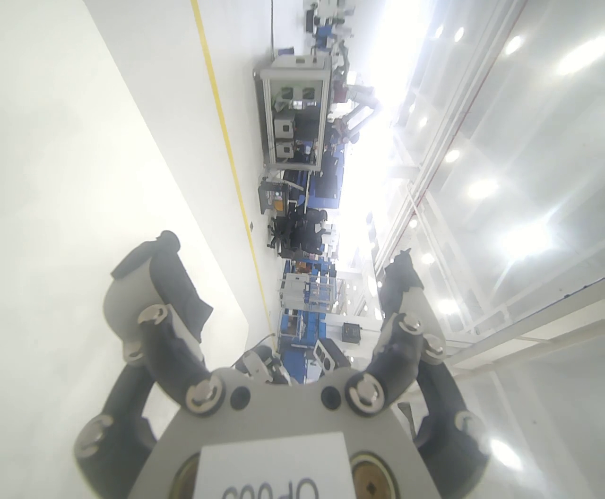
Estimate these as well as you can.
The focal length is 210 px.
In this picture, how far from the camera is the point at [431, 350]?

Roughly 8 cm

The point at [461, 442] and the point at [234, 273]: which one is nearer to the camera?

The point at [461, 442]

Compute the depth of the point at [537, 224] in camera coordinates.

Roughly 365 cm

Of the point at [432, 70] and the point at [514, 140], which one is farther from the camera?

The point at [432, 70]

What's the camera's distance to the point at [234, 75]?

Roughly 205 cm

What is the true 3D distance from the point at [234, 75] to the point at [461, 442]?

Roughly 270 cm

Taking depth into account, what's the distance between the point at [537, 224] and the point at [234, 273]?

Roughly 513 cm

